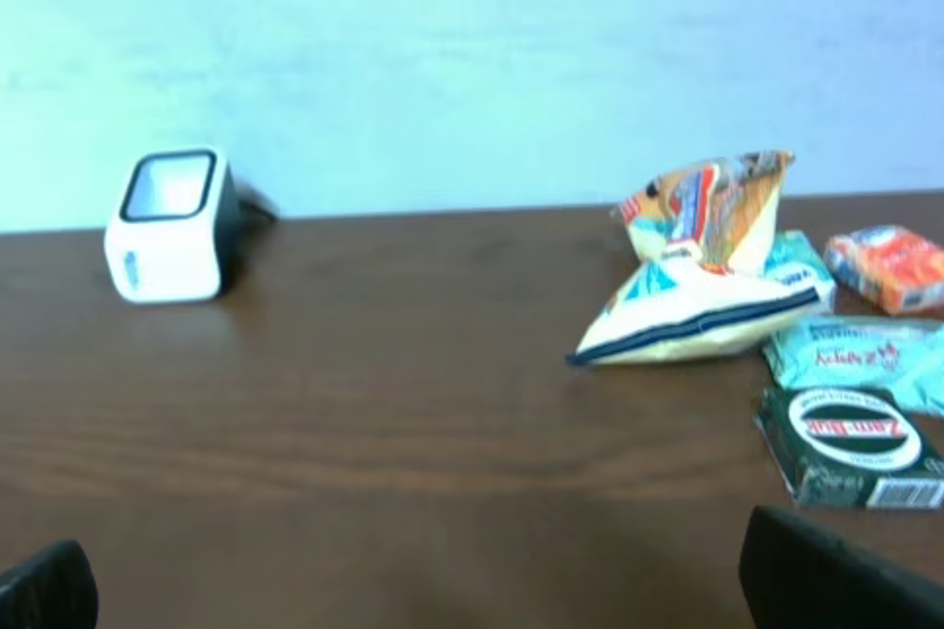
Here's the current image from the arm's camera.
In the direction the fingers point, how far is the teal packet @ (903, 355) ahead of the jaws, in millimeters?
around 246 mm
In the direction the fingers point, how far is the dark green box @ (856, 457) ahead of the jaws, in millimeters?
around 178 mm
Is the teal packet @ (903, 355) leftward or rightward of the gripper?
right
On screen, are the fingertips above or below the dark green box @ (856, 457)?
below
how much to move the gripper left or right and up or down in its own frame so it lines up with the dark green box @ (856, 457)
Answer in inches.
8.4 in right, 3.8 in down
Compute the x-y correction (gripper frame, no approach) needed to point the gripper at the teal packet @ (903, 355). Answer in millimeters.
278 mm right, 77 mm down
